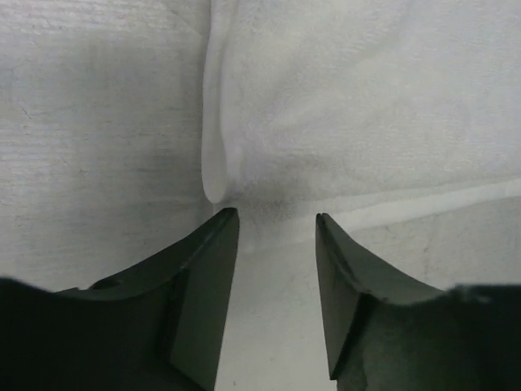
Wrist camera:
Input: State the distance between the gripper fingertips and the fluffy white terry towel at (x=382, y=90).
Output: 0.083 meters
